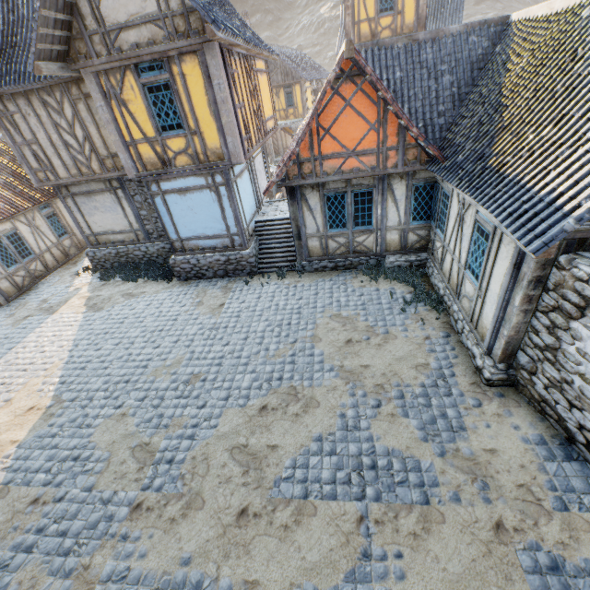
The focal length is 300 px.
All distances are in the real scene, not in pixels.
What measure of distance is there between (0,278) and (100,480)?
11505 mm

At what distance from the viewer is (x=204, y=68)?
8.04 m

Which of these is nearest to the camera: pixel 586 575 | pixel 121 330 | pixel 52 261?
pixel 586 575

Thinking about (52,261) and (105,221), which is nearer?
(105,221)

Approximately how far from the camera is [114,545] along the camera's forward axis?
4945 mm

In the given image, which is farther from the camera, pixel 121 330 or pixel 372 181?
pixel 121 330

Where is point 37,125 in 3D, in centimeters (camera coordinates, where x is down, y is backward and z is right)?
(-583, -1017, -888)

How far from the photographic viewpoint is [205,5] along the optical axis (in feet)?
23.2

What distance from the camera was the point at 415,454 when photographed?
17.8 feet

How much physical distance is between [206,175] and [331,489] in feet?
30.6

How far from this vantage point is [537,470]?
4934 millimetres

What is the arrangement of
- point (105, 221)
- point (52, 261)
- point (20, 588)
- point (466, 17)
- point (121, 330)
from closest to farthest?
point (20, 588) → point (121, 330) → point (105, 221) → point (52, 261) → point (466, 17)

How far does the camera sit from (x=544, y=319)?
5.11 m

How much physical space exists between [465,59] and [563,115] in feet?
17.0

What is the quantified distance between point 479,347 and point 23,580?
939cm

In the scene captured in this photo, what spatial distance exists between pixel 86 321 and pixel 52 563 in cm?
759

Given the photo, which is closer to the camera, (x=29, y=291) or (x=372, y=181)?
(x=372, y=181)

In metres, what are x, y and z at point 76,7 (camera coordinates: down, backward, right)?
(-7.32, -7.52, -5.56)

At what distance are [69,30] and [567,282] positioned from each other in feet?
41.5

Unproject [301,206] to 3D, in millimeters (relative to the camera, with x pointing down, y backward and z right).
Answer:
(-2945, -9766, 229)

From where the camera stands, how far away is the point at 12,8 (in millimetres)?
9391

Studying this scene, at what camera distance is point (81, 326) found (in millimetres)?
10375

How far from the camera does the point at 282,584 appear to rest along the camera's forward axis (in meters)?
4.26
